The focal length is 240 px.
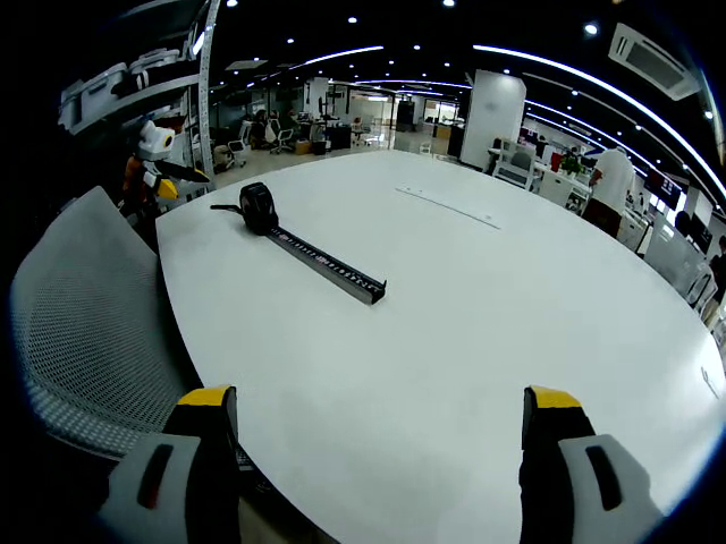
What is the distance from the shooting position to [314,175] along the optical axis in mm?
711

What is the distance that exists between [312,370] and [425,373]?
4.38 inches

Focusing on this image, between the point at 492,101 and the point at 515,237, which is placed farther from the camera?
the point at 492,101

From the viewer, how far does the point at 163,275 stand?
0.982ft

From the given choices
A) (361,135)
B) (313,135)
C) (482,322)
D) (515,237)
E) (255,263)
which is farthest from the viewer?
(361,135)

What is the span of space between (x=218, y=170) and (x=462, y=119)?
5344 millimetres

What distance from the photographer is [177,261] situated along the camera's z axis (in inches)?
13.06

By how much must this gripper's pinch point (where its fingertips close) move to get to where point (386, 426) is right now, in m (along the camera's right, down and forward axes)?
(0.009, 0.065, 0.052)

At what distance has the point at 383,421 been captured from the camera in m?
0.18

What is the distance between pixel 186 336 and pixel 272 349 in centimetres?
12.1

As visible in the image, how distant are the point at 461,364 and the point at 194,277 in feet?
1.28

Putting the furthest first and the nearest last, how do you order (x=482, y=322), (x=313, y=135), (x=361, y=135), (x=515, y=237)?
(x=361, y=135), (x=313, y=135), (x=515, y=237), (x=482, y=322)

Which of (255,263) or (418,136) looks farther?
(418,136)

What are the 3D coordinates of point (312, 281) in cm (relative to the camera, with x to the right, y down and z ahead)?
(-7.8, 0.4, 31.4)

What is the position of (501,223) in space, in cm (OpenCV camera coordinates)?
(32.6, -13.7, 52.9)

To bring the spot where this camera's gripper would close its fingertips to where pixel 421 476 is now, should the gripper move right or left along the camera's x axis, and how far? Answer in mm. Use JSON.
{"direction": "right", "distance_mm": 36}

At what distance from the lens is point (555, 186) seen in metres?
2.36

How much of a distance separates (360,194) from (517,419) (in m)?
0.56

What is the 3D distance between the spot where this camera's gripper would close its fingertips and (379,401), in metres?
0.09

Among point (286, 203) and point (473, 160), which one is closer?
point (286, 203)

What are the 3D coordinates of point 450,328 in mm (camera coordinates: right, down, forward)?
(93, 58, 268)

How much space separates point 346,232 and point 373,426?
0.32 m

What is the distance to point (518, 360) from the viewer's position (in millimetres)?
233

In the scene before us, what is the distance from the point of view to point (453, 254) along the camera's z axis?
0.39 metres

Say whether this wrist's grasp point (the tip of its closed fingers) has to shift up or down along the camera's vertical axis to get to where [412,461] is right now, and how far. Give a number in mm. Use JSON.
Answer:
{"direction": "down", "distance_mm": 88}

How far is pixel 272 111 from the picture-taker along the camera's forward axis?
4675mm

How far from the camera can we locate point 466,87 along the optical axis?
411.2 centimetres
